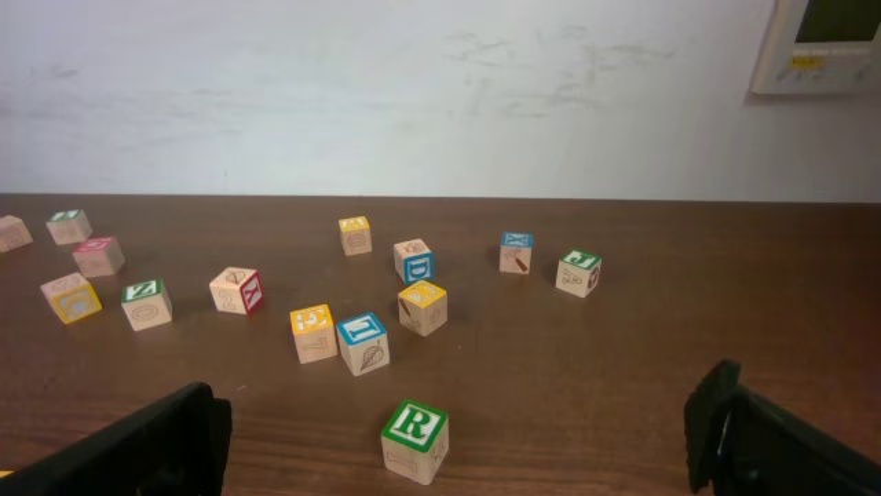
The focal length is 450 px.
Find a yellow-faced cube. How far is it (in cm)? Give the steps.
Location: (72, 296)
Edges: (62, 278), (81, 317)
Apparent size = √((81 - 62)² + (317 - 278)²) = 43 px
Physical size ≈ 3.8 cm
Depth = focal length · physical size / apparent size = 450 · 3.8 / 43 = 39.8 cm
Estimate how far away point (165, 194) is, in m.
0.666
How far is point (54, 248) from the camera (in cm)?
52.4
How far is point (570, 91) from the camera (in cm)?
55.5
